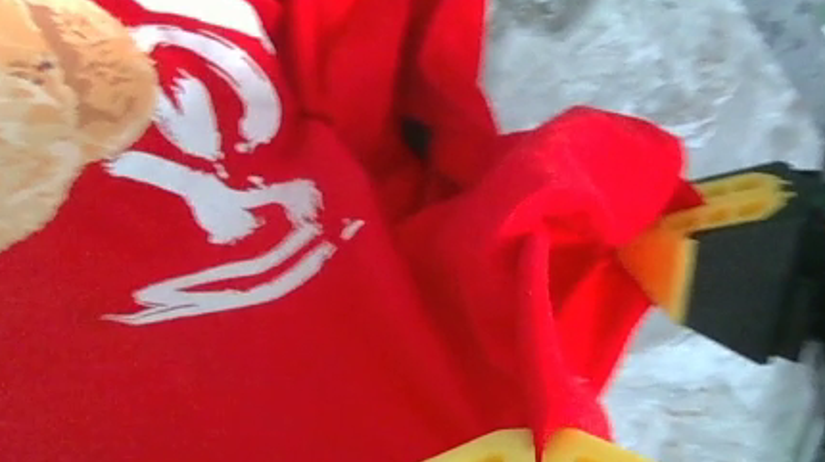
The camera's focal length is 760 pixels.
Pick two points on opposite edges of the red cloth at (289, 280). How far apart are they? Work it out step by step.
Physical size ≈ 19.1 cm
Edges: (26, 237), (627, 336)
Size in pixels = √((627 − 26)² + (336 − 237)²) = 609 px
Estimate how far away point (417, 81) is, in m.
0.303
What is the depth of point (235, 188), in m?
0.245
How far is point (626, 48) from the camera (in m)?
0.466
